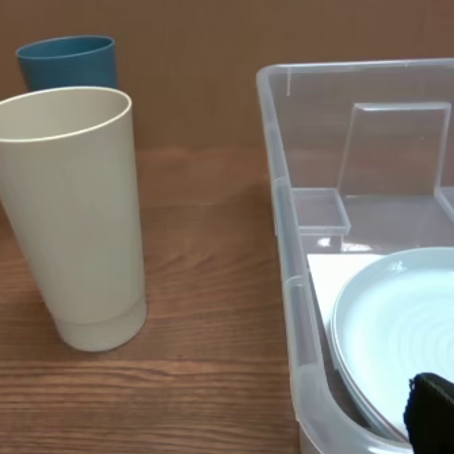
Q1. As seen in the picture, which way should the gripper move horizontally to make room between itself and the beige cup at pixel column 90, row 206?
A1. right

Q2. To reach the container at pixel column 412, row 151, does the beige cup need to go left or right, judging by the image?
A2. right

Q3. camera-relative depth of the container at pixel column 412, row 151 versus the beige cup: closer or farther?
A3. farther

